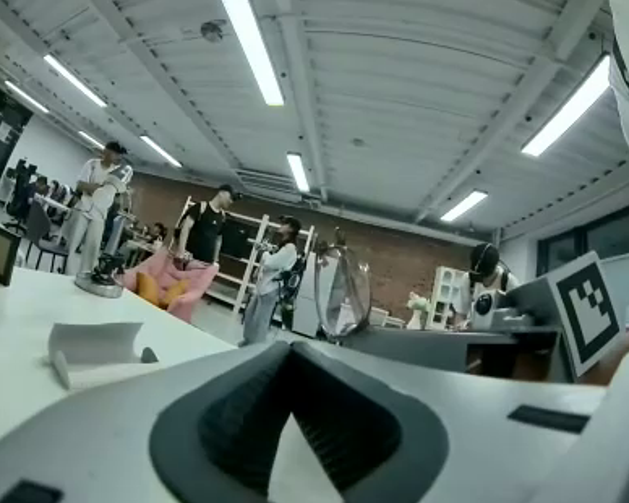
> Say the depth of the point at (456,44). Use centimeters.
135 centimeters.
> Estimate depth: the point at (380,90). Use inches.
82 inches.
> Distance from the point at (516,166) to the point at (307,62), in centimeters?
280 centimeters.
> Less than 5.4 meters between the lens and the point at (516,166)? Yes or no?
Yes.
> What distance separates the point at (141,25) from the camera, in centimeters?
153 centimeters.
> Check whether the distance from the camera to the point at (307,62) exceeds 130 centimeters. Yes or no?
Yes.
